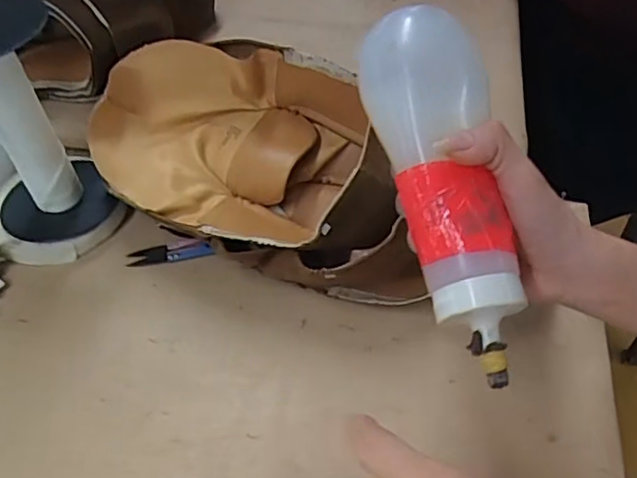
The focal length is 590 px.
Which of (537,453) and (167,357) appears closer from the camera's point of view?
(537,453)

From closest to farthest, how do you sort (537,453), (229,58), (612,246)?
(612,246) → (537,453) → (229,58)

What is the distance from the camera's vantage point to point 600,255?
0.309 metres

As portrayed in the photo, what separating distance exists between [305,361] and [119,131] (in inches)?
9.90

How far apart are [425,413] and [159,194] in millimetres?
256

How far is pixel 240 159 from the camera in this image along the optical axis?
491 millimetres

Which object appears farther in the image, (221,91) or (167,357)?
(221,91)

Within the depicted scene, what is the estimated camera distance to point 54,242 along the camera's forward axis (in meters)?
0.499

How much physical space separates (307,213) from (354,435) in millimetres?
181

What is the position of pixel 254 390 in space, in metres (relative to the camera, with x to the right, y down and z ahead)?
(-0.044, 0.105, 0.414)

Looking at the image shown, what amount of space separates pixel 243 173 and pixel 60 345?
18.8 centimetres

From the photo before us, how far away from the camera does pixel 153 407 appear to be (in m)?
0.411

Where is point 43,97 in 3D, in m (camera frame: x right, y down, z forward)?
(-0.269, -0.140, 0.596)

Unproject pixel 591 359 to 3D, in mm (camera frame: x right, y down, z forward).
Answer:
(186, 82, 394)

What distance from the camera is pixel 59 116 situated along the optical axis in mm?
591

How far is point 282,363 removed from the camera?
429 millimetres

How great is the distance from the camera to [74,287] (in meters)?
0.485

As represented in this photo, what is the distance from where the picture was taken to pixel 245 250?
42.6 centimetres

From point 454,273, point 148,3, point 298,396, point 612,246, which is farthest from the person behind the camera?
point 148,3

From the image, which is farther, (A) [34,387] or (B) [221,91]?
(B) [221,91]

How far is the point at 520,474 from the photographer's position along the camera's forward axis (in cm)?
36.3

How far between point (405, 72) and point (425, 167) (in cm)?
6.7

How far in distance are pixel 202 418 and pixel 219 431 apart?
0.054ft
